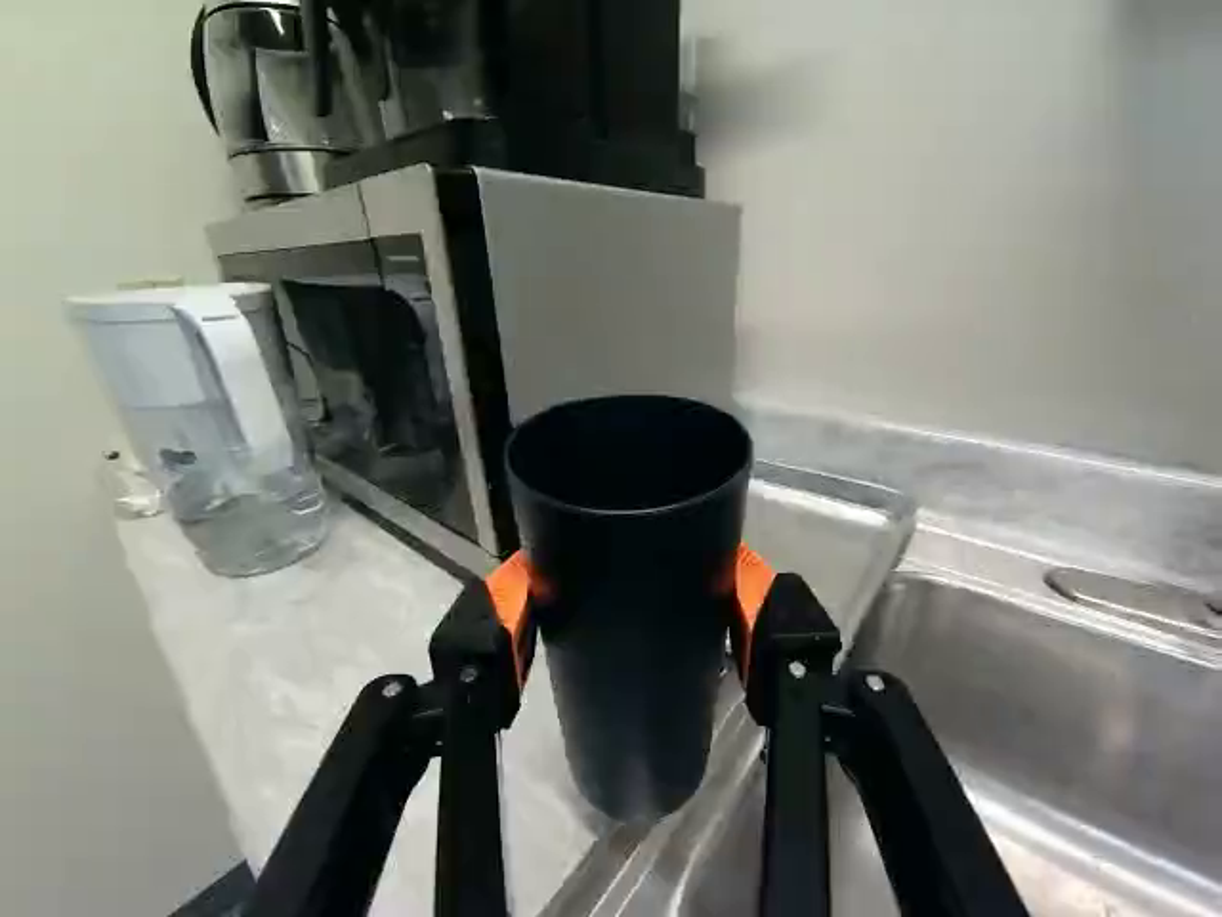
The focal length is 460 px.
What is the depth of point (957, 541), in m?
0.47
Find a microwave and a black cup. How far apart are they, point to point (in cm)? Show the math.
Microwave: pixel (455, 300), depth ≈ 27.4 cm
Black cup: pixel (625, 482), depth ≈ 19.6 cm
Offset across the image ≈ 15.0 cm
Depth offset = 27.4 - 19.6 = 7.8 cm
Distance = √(offset across the image² + depth offset²) = √(15.0² + 7.8²) = 16.9 cm
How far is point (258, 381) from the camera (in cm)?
34.0
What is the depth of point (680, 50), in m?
0.45
